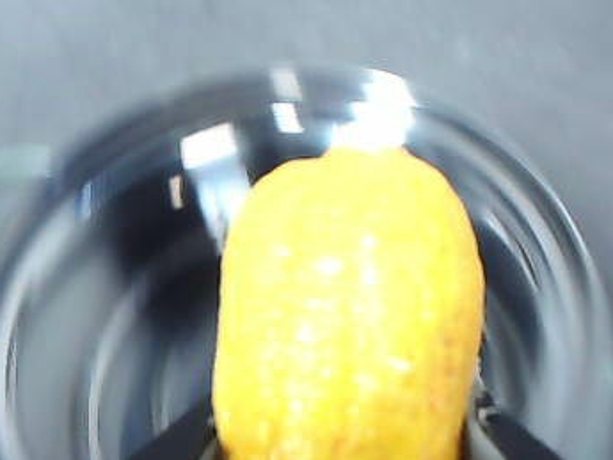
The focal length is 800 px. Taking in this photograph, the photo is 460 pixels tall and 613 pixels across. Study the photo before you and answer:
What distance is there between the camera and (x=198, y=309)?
385mm

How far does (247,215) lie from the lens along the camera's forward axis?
11.5 centimetres

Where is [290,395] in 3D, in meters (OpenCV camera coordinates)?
(-0.002, 0.020, 0.098)

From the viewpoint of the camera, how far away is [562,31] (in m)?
0.522

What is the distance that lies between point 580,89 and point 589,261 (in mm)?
239

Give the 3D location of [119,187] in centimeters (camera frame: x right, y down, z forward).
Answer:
(-7.7, -1.7, 33.5)

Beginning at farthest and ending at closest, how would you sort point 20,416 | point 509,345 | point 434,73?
point 434,73
point 509,345
point 20,416

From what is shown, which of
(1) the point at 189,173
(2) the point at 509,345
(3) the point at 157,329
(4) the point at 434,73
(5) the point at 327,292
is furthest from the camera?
(4) the point at 434,73

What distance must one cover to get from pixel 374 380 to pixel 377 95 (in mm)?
241

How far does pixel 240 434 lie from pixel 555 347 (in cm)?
21.3

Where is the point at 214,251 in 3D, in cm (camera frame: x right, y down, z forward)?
(-4.4, 1.0, 38.4)

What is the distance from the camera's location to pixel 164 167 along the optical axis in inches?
13.31

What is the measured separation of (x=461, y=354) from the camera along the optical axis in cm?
10.5

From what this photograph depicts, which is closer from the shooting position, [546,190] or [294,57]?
[546,190]

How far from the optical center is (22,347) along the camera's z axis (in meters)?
0.309

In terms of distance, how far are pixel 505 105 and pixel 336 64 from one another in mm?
113

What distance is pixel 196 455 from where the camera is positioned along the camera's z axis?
10.3 centimetres

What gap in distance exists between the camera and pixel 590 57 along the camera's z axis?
508 millimetres

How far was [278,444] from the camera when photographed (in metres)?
0.098

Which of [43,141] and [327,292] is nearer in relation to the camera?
[327,292]

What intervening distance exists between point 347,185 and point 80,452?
251mm

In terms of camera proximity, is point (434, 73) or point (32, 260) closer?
point (32, 260)

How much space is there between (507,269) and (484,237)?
0.017 m
